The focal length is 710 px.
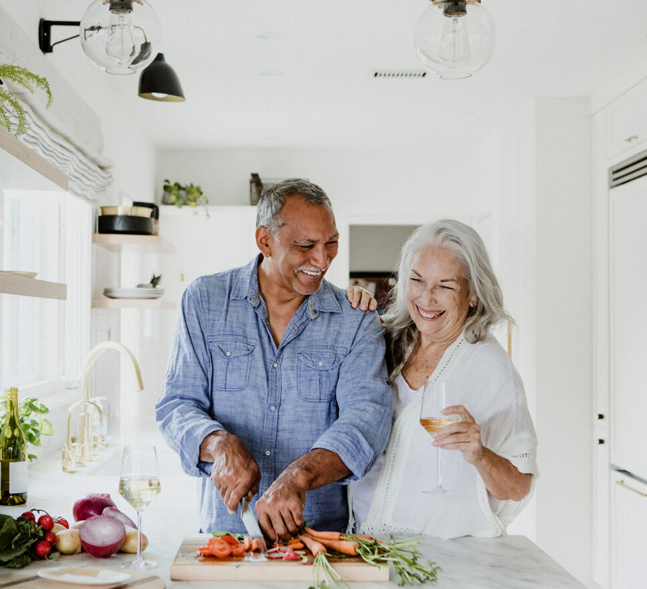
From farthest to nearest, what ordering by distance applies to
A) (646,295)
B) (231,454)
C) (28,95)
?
(646,295)
(28,95)
(231,454)

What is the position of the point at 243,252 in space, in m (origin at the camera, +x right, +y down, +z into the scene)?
(-0.64, -0.33, 5.68)

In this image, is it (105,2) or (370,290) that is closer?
(105,2)

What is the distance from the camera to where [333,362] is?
1.77 metres

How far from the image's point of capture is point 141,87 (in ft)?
9.49

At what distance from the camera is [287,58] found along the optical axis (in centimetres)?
360

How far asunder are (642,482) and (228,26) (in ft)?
9.78

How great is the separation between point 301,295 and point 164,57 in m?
1.85

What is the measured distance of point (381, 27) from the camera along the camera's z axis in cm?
321

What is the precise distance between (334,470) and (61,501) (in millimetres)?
1097

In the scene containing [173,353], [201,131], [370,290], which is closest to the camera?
[173,353]

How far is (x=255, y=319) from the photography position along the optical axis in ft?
5.96

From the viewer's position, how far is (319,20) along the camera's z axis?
10.2 ft

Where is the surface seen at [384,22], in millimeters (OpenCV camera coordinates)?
(268, -1205, 3143)

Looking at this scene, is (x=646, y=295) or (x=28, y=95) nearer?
(x=28, y=95)

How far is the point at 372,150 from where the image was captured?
5.79 metres

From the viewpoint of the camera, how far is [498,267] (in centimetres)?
510

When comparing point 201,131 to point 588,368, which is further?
point 201,131

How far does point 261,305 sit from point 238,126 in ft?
11.3

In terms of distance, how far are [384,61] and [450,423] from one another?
261cm

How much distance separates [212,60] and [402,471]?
8.58ft

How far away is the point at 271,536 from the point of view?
4.61 ft

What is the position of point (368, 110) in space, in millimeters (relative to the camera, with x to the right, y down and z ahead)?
(290, -1191, 4605)
